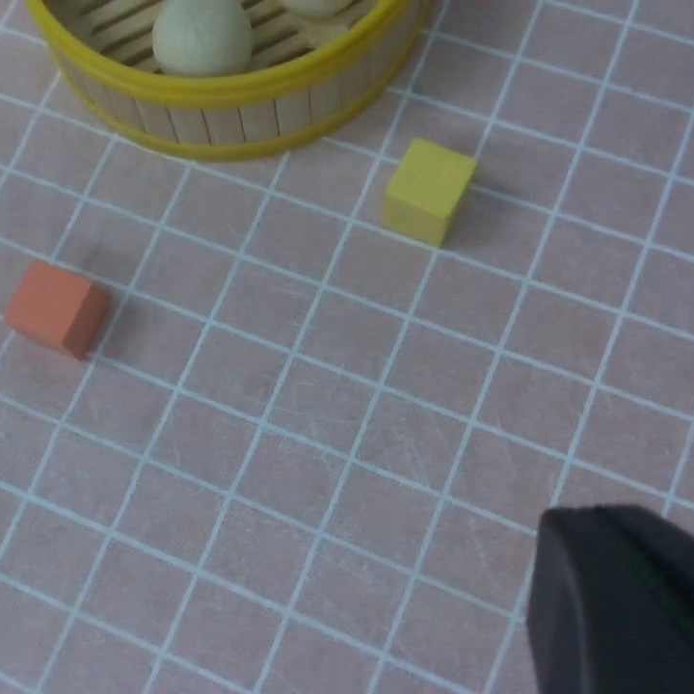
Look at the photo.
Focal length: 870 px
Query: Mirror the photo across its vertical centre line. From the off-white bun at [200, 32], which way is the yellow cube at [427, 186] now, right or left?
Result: Left.
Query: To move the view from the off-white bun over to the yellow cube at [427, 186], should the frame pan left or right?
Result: Right.
